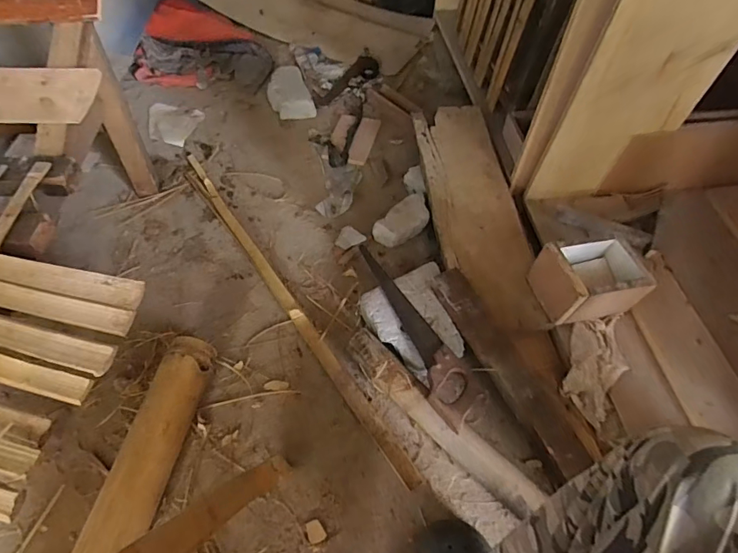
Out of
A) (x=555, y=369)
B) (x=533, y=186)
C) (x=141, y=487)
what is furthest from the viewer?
(x=533, y=186)

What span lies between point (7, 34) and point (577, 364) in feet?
6.020

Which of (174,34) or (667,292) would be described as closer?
(667,292)

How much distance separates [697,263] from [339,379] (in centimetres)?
81.6

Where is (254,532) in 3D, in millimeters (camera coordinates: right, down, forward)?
(-195, 429, 734)

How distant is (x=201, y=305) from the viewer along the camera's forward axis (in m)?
0.998

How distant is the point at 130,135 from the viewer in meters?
1.028

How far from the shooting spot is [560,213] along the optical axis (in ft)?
3.543

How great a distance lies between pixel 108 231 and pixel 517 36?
1.124 metres

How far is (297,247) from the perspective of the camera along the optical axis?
109.0cm

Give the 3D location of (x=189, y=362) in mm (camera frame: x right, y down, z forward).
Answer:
(-335, 160, 800)

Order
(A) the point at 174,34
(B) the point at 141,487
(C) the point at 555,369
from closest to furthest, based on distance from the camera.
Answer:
1. (B) the point at 141,487
2. (C) the point at 555,369
3. (A) the point at 174,34

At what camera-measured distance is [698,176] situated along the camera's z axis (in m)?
1.178

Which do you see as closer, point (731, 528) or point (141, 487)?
point (731, 528)

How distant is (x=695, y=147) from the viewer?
1.131 metres

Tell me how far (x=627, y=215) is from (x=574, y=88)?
0.341 m

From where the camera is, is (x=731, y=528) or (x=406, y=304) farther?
(x=406, y=304)

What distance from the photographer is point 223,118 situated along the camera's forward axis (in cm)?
138.3

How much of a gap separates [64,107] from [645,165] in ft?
4.424

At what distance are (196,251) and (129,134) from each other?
32.2 cm

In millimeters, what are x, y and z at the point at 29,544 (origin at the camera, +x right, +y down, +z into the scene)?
(-578, 457, 697)

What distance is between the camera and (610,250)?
3.072ft

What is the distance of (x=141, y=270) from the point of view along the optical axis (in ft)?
3.386
